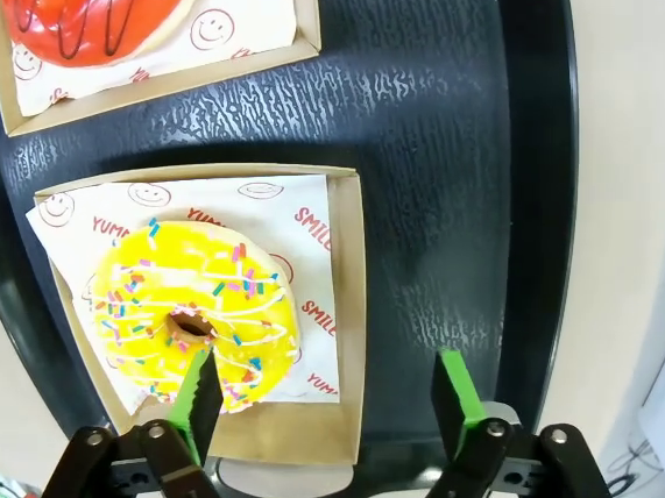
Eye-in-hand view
Taking depth into account, pixel (x=524, y=340) and pixel (x=154, y=443) are 17 cm apart.
Along the camera's viewing axis, pixel (x=524, y=340) is 19 cm out.
Of the two, pixel (x=76, y=22) and pixel (x=257, y=50), the farther is pixel (x=257, y=50).
Measured from the camera, pixel (x=474, y=205) is 17 cm away.
When pixel (x=154, y=443) and pixel (x=283, y=229) are compared by distance to the camera, the closer is pixel (x=154, y=443).
The real-world distance between pixel (x=76, y=22) and pixel (x=474, y=205) is approximately 17 cm.
